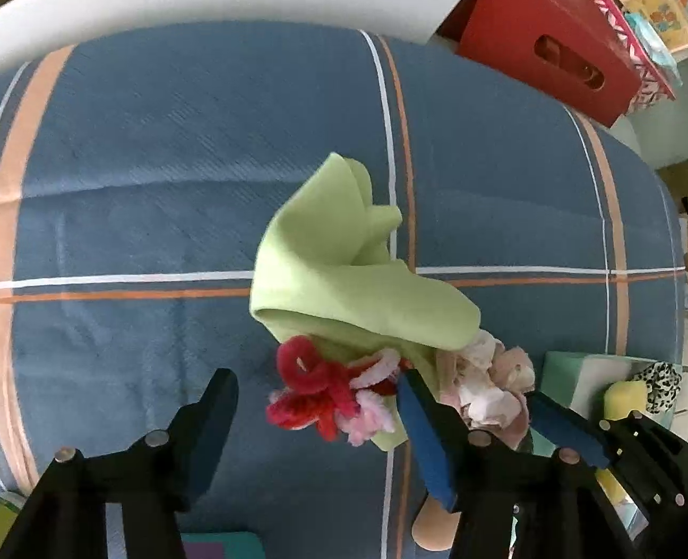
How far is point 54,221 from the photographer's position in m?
0.106

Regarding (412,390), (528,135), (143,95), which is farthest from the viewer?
(528,135)

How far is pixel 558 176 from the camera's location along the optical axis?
0.636ft

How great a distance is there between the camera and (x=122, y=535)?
0.103 metres

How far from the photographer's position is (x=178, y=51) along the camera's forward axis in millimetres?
129

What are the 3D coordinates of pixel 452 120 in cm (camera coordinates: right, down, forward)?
(6.5, -9.3, 16.9)

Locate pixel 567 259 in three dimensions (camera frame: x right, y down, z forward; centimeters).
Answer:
(15.5, -1.5, 18.7)

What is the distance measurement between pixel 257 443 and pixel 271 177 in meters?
0.118

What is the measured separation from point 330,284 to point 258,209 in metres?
0.058

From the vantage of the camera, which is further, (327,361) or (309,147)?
(309,147)

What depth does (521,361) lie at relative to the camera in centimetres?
14.1

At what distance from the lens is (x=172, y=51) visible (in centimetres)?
12.8

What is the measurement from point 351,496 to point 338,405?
0.067 metres

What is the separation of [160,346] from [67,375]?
53 mm

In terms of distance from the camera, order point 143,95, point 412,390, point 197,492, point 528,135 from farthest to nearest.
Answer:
point 528,135, point 143,95, point 412,390, point 197,492

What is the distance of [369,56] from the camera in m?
0.159

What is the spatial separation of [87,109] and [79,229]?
6.9 centimetres

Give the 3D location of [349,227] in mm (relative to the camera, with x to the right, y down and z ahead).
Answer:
(2, -19, 118)

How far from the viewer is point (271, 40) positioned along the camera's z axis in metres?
0.144

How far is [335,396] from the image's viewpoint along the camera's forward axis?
0.110 m

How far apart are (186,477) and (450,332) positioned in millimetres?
90

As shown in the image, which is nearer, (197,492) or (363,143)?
(197,492)
